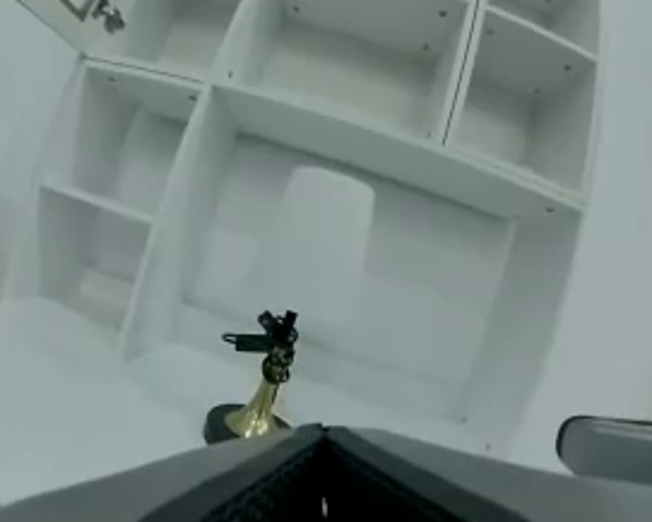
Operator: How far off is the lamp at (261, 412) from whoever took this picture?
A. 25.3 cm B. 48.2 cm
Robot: B
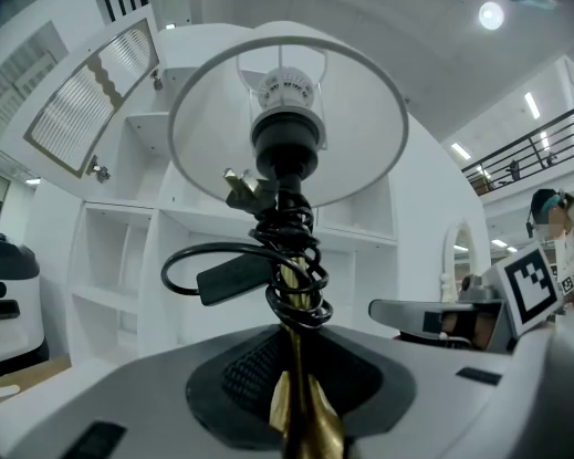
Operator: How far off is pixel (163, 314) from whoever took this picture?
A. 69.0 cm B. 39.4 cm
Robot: B
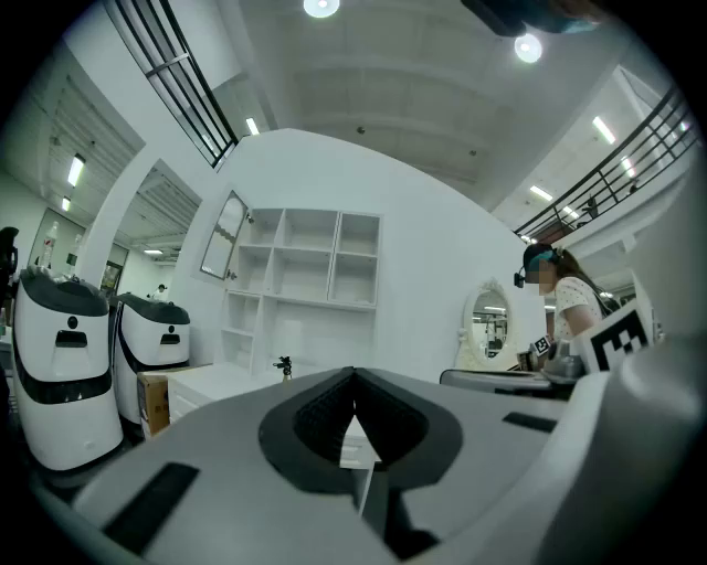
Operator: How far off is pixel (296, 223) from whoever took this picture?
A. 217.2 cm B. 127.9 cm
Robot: B
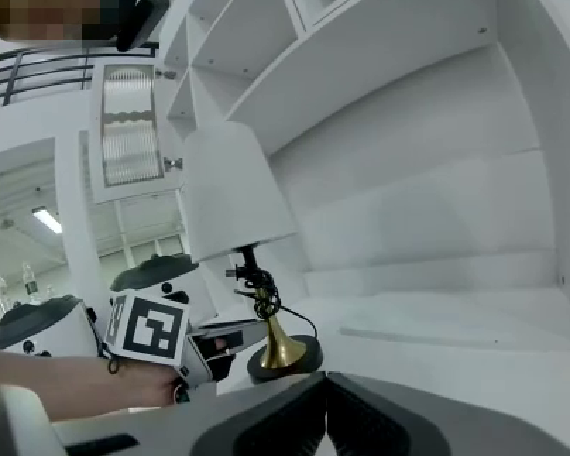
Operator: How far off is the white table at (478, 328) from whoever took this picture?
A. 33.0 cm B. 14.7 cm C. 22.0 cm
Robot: C
